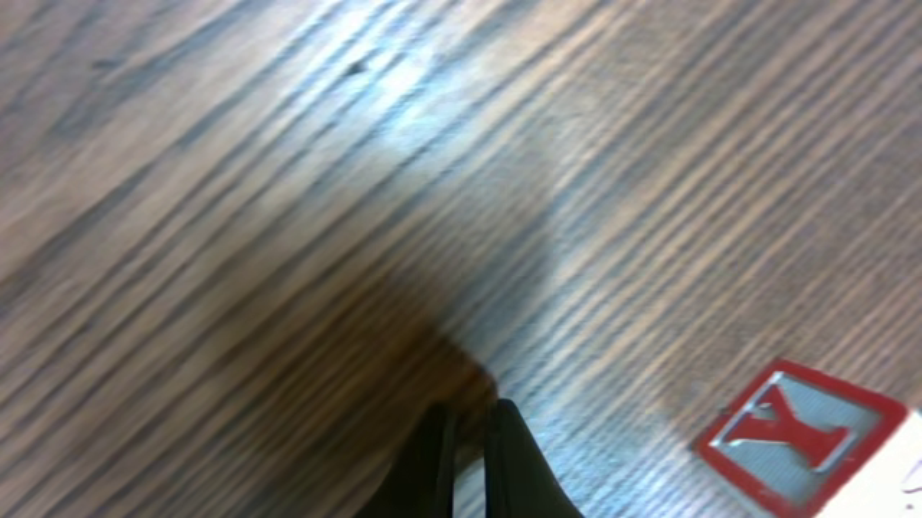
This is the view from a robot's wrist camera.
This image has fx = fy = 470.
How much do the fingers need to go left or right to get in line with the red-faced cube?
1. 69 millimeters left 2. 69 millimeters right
2
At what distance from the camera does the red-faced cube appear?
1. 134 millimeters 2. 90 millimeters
2
